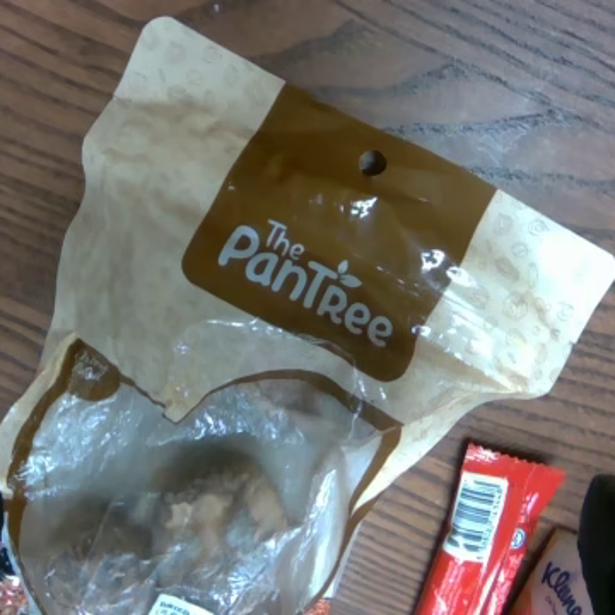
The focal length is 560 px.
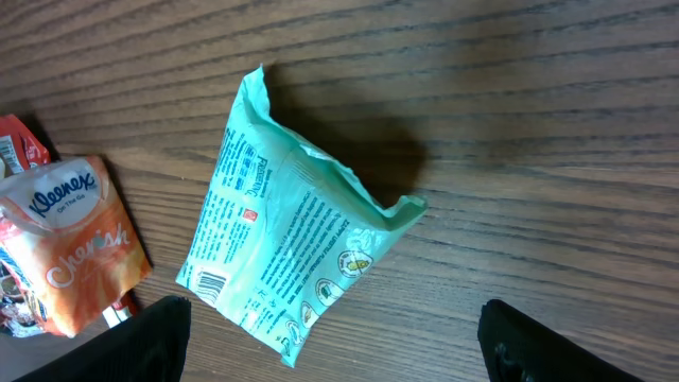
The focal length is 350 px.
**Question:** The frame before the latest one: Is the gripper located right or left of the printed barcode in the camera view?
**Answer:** left

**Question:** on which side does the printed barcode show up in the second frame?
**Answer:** left

